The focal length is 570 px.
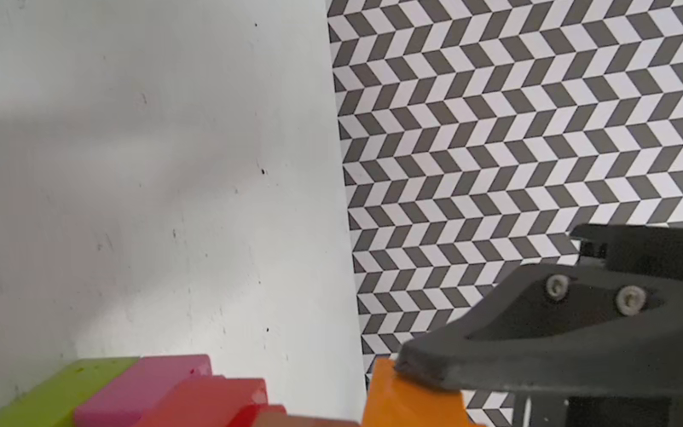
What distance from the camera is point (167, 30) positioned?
22.3 cm

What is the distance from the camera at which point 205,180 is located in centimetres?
24.8

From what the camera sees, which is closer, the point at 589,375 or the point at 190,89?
the point at 589,375

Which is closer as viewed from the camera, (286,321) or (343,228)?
(286,321)

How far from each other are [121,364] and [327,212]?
0.38 metres

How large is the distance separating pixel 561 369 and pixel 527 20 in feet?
1.87

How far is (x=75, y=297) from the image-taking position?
14.5 centimetres

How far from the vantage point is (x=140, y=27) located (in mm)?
199

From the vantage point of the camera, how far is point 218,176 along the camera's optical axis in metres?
0.26

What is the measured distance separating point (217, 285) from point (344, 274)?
329 mm

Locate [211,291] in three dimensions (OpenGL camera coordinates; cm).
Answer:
(-5.7, -3.3, -24.1)

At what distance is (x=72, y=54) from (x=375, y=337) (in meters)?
0.60

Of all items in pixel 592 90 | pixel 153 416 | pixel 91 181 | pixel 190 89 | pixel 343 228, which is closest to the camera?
pixel 153 416

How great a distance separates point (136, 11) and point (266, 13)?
18.7cm

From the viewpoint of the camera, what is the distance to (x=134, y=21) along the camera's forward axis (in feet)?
0.64

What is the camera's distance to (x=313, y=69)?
1.671 feet

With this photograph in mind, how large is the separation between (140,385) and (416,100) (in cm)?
56.8

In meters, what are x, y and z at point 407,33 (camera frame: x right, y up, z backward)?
(0.067, 0.176, -0.645)

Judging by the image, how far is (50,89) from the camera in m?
0.14

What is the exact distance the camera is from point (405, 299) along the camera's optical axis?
701 millimetres

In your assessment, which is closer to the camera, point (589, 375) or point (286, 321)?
point (589, 375)

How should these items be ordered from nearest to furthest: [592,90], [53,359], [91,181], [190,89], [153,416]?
[153,416] → [53,359] → [91,181] → [190,89] → [592,90]

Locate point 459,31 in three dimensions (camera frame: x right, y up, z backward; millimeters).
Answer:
(119, 174, -638)
